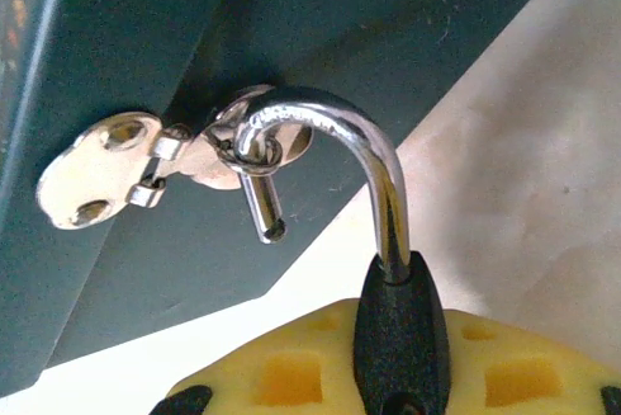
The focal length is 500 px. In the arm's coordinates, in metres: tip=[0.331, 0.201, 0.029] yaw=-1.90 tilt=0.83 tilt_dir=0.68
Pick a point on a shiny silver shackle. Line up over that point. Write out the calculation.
Shiny silver shackle: at (359, 132)
Where the gripper would land: (445, 304)
Gap right in the picture ≈ 0.014 m (measured parallel to the ground, though from here the point appears left of the landing spot)
Gap up in the picture ≈ 0.039 m
Picture right, in the arm's axes = (cos(yaw), sin(yaw)) = (cos(-1.90), sin(-1.90)) = (-0.323, -0.946)
Picture up, in the arm's axes = (-sin(yaw), cos(yaw)) = (0.946, -0.323)
Move = gap right × picture right + gap up × picture up = 0.014 × (-0.323, -0.946) + 0.039 × (0.946, -0.323) = (0.032, -0.026) m
Goal = tip + move = (0.331, 0.201) + (0.032, -0.026) = (0.363, 0.175) m
Length of the move = √(0.032² + (-0.026)²) = 0.041 m
Already lined up (within 0.02 m)? 0.041 ≥ 0.02, so no
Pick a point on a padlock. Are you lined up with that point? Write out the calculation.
Padlock: at (398, 321)
Where the gripper would land: (445, 304)
Gap right in the picture ≈ 0.013 m (measured parallel to the ground, though from here the point appears left of the landing spot)
Gap up in the picture ≈ 0.010 m (measured parallel to the ground, though from here the point appears below the landing spot)
Picture right, in the arm's axes = (cos(yaw), sin(yaw)) = (cos(-1.90), sin(-1.90)) = (-0.323, -0.946)
Picture up, in the arm's axes = (-sin(yaw), cos(yaw)) = (0.946, -0.323)
Move = gap right × picture right + gap up × picture up = 0.013 × (-0.323, -0.946) + 0.010 × (0.946, -0.323) = (0.005, -0.016) m
Goal = tip + move = (0.331, 0.201) + (0.005, -0.016) = (0.336, 0.185) m
Length of the move = √(0.005² + (-0.016)²) = 0.017 m
Lined up (within 0.02 m)? 0.017 < 0.02, so yes
